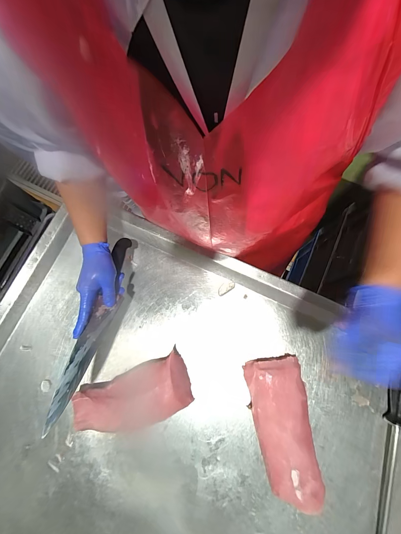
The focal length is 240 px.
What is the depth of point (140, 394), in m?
0.462
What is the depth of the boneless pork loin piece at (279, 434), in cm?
47.9
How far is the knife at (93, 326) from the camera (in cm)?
45.1
